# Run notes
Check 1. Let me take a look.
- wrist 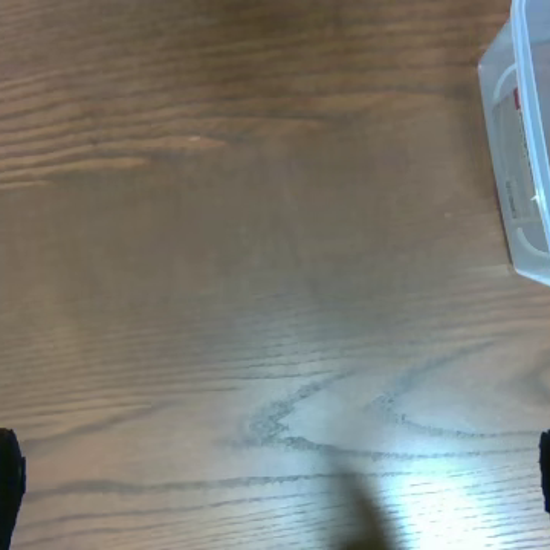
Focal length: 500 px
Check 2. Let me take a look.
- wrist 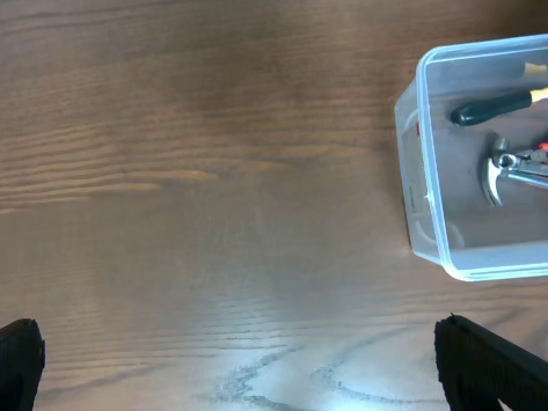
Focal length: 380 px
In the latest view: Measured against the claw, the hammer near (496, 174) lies right.
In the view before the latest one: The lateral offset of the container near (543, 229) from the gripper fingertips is 139 mm to the right.
